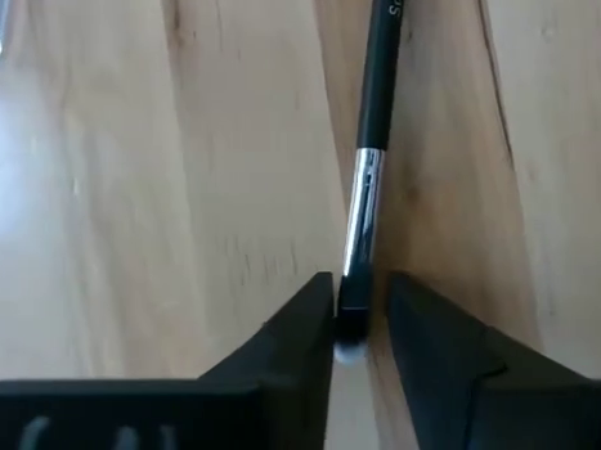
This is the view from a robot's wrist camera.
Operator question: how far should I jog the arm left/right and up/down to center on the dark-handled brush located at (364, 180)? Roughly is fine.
0 centimetres to the left and 3 centimetres up should do it.

